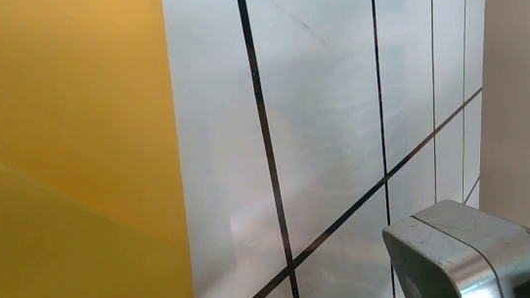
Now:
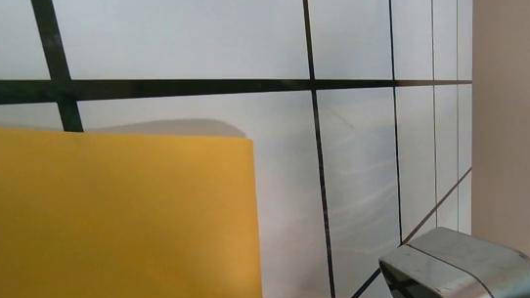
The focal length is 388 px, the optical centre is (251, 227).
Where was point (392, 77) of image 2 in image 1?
out of view
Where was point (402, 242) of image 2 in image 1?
[387, 179]
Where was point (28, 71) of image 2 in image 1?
out of view
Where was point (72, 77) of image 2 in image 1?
out of view
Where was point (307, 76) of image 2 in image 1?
out of view
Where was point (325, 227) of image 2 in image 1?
[267, 156]
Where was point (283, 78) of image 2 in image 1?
out of view
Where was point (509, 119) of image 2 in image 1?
out of view
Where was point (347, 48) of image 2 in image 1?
out of view
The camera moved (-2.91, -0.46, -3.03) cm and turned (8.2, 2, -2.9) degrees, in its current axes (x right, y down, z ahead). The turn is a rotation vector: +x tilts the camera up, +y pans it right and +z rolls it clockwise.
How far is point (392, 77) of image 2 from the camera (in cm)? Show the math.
In image 1: out of view, so can't triangulate
Depth by eye: about 22.2 cm
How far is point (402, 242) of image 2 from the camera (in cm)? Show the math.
In image 1: (387, 179)
Lens distortion: small
Corrected for the turn = (387, 179) rotated by (-8.2, -2, 2.9) degrees = (372, 241)
Shift in x = 372 - 402 = -30 px
Pixels from centre = 372 - 251 = 121 px
Depth = (focal length * move right - pixels from centre * move ahead) / shift = (388 * (-2.91) - 121 * (-3.03)) / (-30) = (-1129.08 - (-366.63)) / (-30) = -762.45 / (-30) = 25.4 cm
